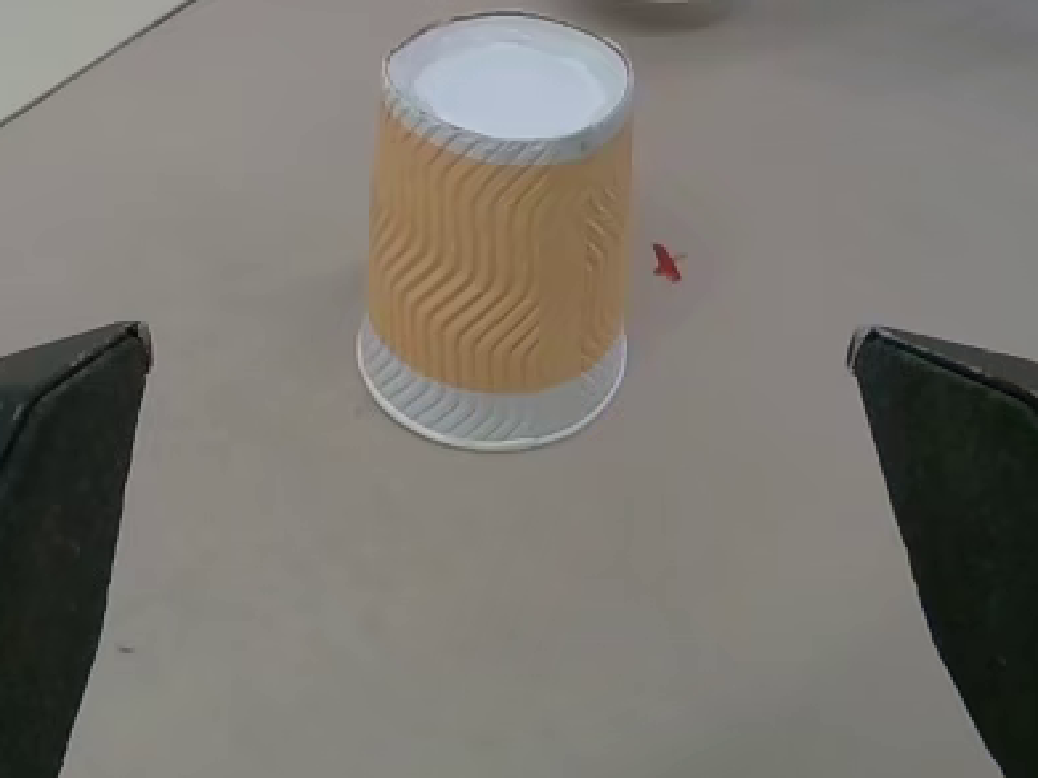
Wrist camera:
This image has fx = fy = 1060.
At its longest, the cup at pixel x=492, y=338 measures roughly 9.9 cm.
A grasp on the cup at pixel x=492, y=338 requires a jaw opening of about 5.7 cm.
